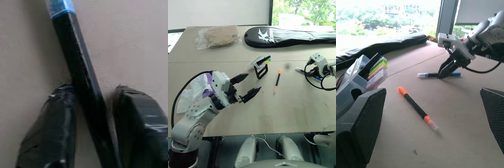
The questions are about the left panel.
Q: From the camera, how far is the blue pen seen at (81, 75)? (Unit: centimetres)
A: It's about 9.3 cm away.
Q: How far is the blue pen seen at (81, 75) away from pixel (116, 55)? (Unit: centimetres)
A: My estimate is 2.3 cm.
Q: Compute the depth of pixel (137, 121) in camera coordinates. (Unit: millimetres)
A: About 68 mm from the camera.
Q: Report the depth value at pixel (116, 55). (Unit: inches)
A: Roughly 4.1 in.
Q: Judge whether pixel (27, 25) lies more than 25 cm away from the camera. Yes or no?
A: no
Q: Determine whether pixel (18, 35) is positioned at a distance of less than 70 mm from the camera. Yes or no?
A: no
